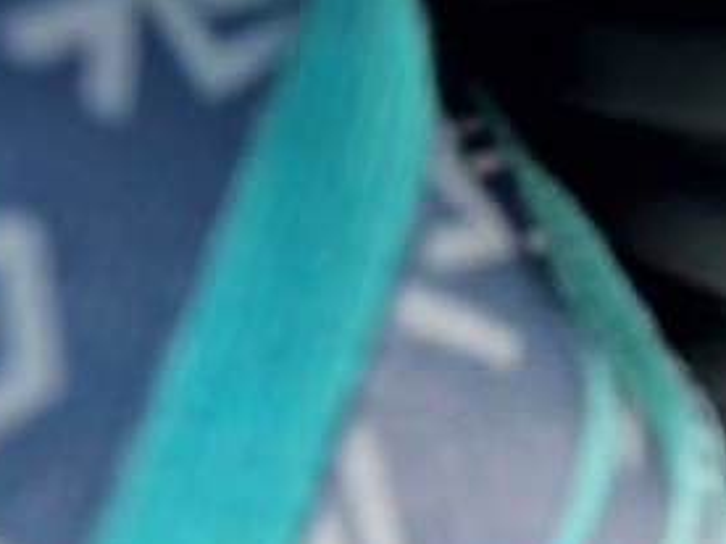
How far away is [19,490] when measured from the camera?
3.7 cm

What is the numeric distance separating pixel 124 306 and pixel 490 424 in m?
0.025

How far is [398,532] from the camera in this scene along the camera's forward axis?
4.7cm

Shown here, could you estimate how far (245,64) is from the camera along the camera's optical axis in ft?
0.152

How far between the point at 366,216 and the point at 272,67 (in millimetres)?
10

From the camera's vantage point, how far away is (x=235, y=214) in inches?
1.74

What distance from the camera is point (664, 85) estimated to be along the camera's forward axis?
0.063 m

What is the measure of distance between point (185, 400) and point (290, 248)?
0.010m

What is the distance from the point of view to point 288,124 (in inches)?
1.83

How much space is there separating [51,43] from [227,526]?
0.089 feet

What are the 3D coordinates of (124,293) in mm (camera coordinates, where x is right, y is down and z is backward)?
(-12, 1, -41)

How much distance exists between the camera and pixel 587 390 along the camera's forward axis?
5.6cm

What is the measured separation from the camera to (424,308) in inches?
1.91

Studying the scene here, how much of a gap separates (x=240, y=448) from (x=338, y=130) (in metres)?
0.019

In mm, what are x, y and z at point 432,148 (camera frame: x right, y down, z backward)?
(4, -7, -50)

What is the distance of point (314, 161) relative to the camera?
4.6 centimetres

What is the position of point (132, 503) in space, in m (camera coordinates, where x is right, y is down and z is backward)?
(-0.012, 0.012, -0.039)
